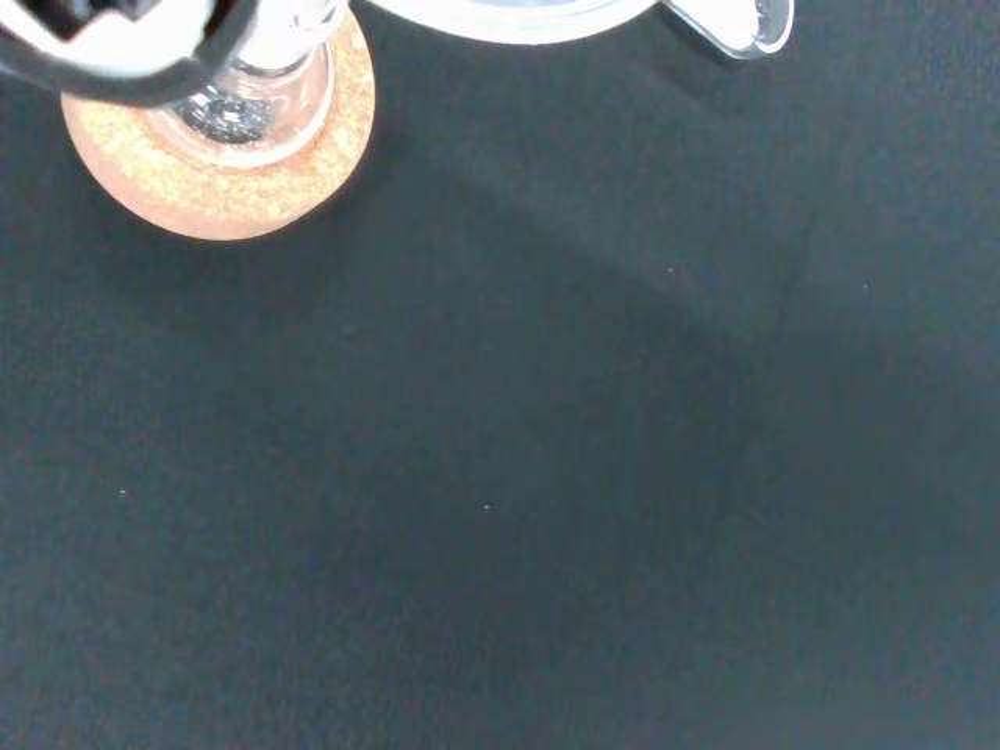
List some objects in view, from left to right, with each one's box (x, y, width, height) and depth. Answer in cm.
- round cork coaster: [62, 12, 313, 229]; 23.3 cm
- clear glass flask: [147, 0, 201, 169]; 23.3 cm

